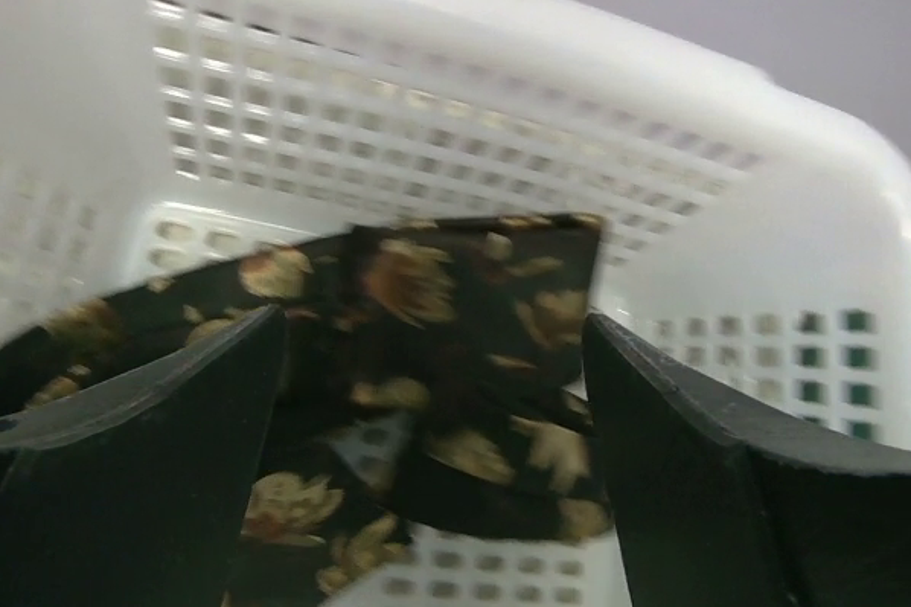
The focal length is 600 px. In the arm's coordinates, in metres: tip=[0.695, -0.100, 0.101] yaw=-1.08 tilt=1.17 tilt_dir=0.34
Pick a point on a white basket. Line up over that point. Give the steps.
White basket: at (218, 73)
Where the gripper would land: (412, 333)
Gap right in the image ≈ -0.057 m
Gap up in the image ≈ 0.061 m
Image right, in the arm's axes = (cos(yaw), sin(yaw)) = (cos(-1.08), sin(-1.08)) = (0.471, -0.882)
Image up, in the arm's axes = (-sin(yaw), cos(yaw)) = (0.882, 0.471)
Move = gap right × image right + gap up × image up = -0.057 × (0.471, -0.882) + 0.061 × (0.882, 0.471) = (0.027, 0.079) m
New position = tip + move = (0.695, -0.100) + (0.027, 0.079) = (0.722, -0.021) m
Length of the move = √(0.027² + 0.079²) = 0.083 m
Lined up already (within 0.02 m)? 0.083 ≥ 0.02, so no
